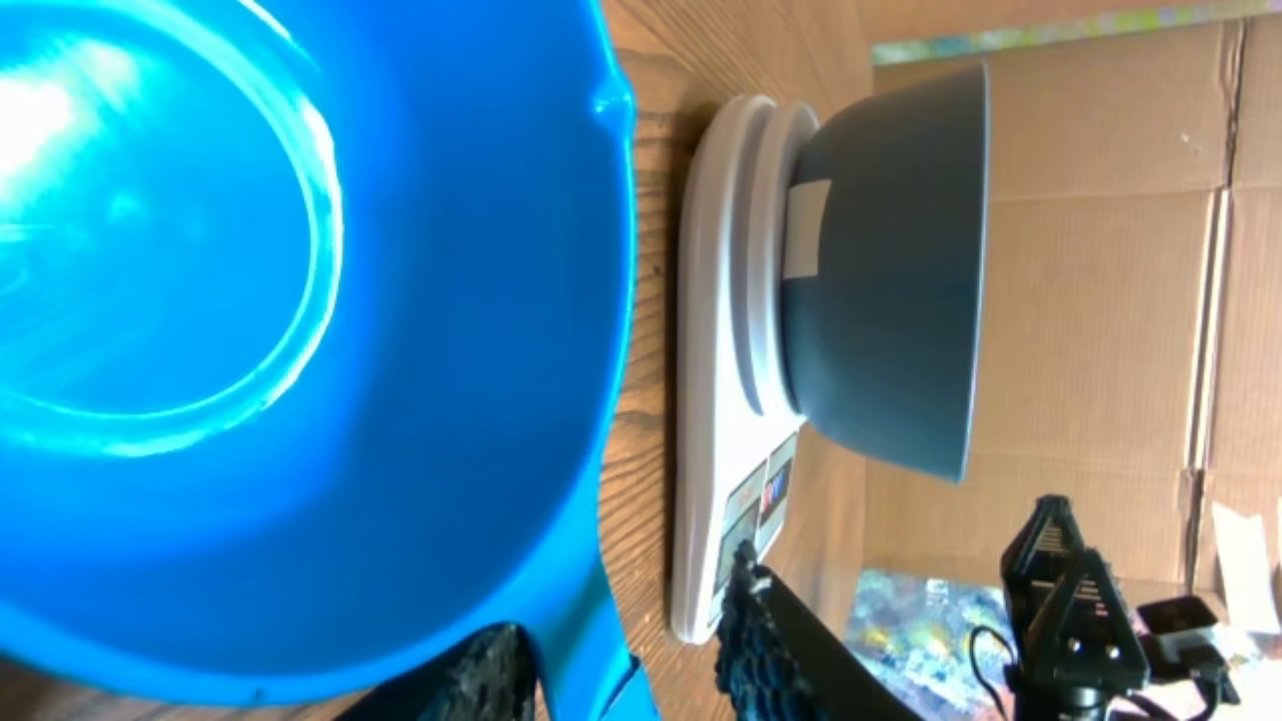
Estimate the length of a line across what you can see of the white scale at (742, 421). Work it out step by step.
Real span ≈ 18.2 cm
Edges: (735, 547), (755, 97)
Apparent span = √((755 - 735)² + (547 - 97)²) = 450 px
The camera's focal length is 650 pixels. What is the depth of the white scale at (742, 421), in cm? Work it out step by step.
Depth = focal length · real span / apparent span = 650 · 18.2 / 450 = 26.3 cm
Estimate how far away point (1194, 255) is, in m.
0.859
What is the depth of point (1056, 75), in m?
0.899
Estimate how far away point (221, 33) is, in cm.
8.9
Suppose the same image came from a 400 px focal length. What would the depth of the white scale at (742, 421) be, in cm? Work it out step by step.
Depth = focal length · real span / apparent span = 400 · 18.2 / 450 = 16.2 cm
